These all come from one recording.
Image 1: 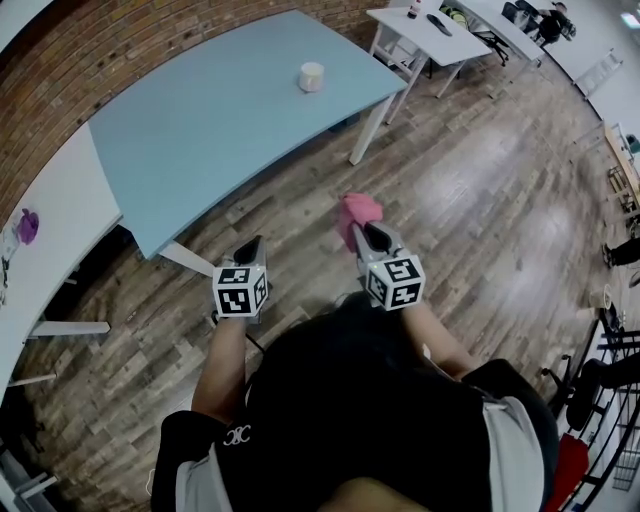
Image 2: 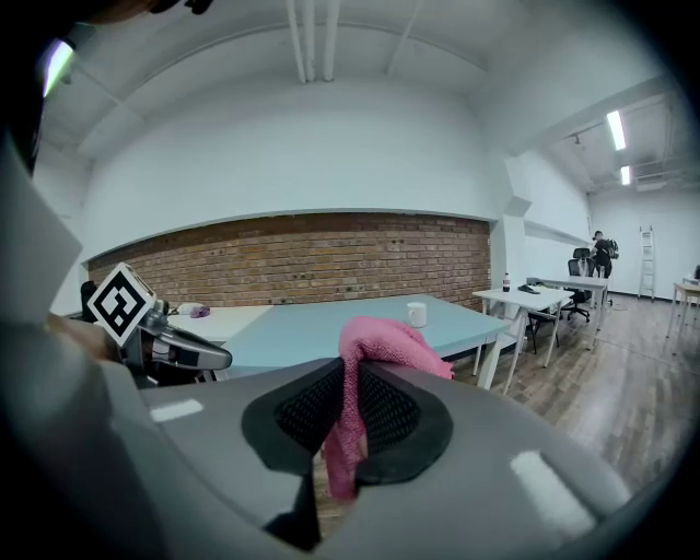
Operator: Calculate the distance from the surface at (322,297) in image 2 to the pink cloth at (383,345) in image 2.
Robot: 1154 millimetres
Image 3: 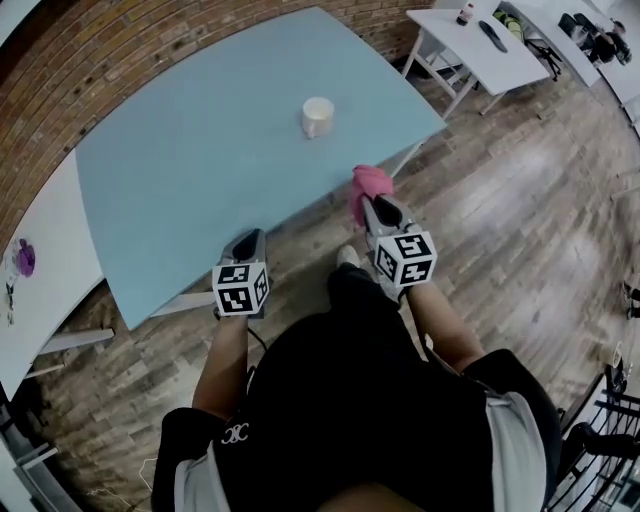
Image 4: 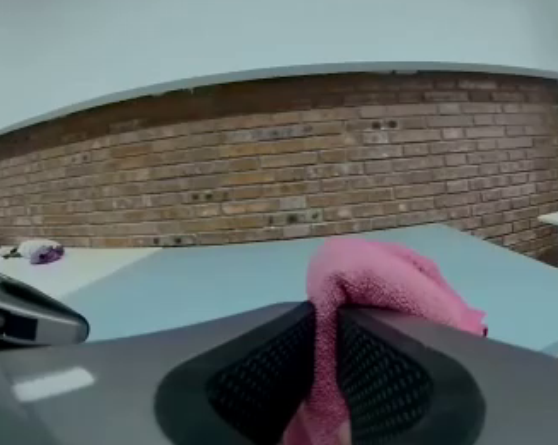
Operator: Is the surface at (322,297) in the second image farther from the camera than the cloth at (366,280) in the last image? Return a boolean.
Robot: true
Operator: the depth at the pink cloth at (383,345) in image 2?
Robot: 96 millimetres
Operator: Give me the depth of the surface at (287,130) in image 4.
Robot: 983 millimetres
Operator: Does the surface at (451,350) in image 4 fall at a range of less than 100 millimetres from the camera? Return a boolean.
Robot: true
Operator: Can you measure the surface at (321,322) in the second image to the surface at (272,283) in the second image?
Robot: 598 millimetres
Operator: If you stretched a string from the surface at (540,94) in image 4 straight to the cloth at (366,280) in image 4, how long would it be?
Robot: 1519 millimetres
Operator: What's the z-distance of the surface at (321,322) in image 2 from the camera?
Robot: 806 millimetres
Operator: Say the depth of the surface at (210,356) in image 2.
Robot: 158 millimetres
